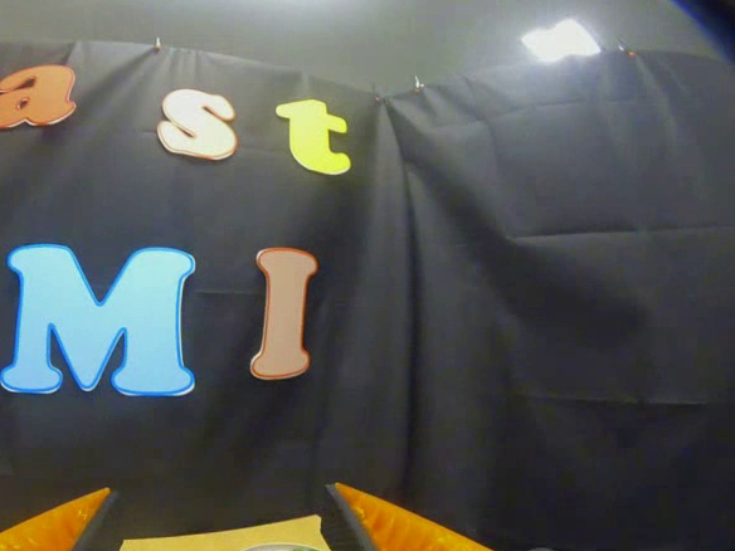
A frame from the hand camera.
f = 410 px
Operator: Along the viewing direction, how far away is the surface at x=404, y=68 (cm)? Digits only.
Robot: 136.8
Operator: i need the depth for the surface at x=229, y=331
Report lengths in cm. Digits only.
Robot: 80.6
Operator: I need the actual distance from the surface at x=365, y=223 to the surface at x=404, y=68, not the on-screen one. Report lengths in cm. Digits only.
Robot: 78.5
Operator: How far away from the viewer does the surface at x=106, y=159 sit (cm)? Digits only.
Robot: 70.5
Operator: Depth comparison between the surface at x=521, y=507 and the surface at x=369, y=137: which is farther?
Robot: surface at x=369, y=137
